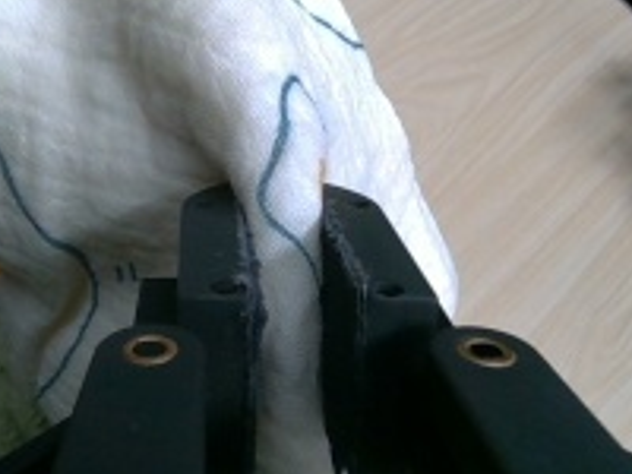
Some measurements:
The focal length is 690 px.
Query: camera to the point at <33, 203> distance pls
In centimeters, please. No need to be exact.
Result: 12 cm
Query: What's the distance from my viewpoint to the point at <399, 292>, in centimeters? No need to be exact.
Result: 8 cm
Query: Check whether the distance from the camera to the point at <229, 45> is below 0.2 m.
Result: yes
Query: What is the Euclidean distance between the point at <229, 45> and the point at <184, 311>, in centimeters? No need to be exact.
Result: 4 cm
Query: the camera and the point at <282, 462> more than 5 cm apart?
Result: yes
